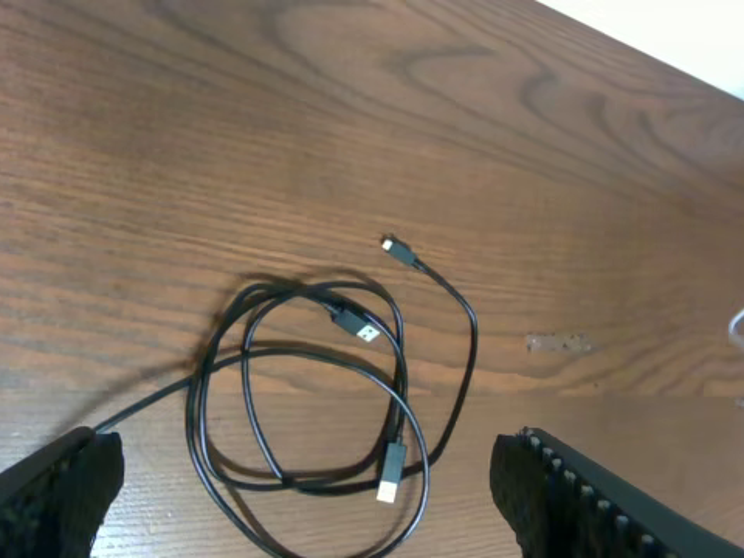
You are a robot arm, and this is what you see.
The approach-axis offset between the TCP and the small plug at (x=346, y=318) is 8.8 inches.
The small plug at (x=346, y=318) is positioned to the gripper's right.
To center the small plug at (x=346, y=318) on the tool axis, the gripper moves 1.0 inches to the right and 4.0 inches down.
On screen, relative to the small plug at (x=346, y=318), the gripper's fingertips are lower.
